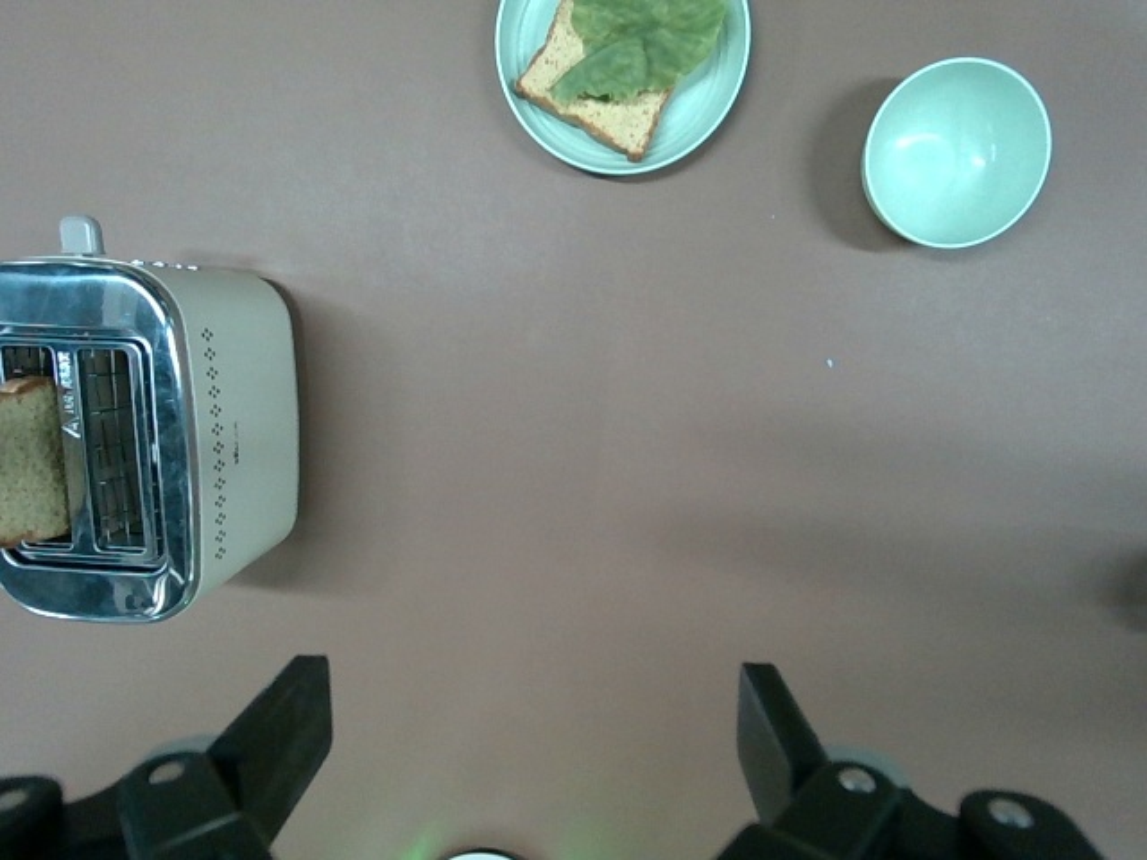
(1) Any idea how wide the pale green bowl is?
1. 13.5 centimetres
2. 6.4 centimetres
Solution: 1. 13.5 centimetres
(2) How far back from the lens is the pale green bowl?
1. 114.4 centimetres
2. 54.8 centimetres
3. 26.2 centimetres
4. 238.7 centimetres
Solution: 2. 54.8 centimetres
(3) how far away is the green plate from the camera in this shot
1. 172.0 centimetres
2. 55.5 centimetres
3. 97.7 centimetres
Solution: 2. 55.5 centimetres
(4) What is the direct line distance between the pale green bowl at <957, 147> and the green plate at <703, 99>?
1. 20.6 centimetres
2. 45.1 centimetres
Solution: 1. 20.6 centimetres
